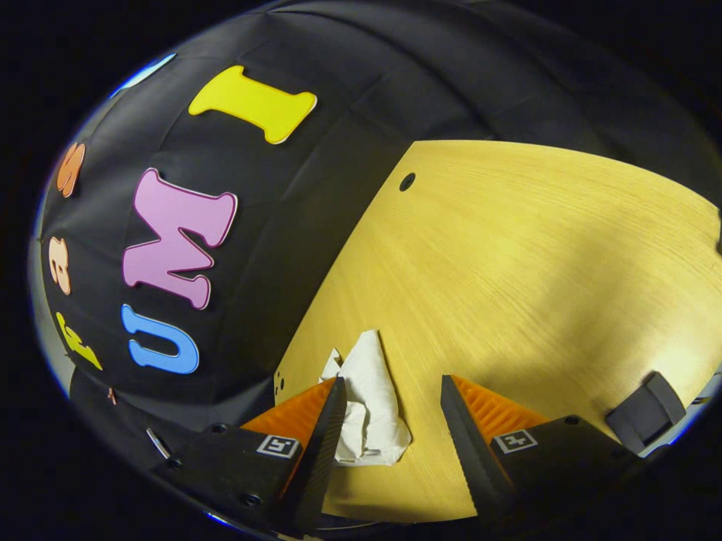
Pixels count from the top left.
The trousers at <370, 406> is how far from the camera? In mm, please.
Approx. 269 mm.
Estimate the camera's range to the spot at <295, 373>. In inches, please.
Approx. 26.3 in.
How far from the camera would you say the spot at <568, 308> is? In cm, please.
Approx. 14.1 cm.
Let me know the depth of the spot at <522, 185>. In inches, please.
Approx. 8.9 in.
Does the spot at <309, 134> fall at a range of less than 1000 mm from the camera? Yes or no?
Yes.
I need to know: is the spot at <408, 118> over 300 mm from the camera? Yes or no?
Yes.
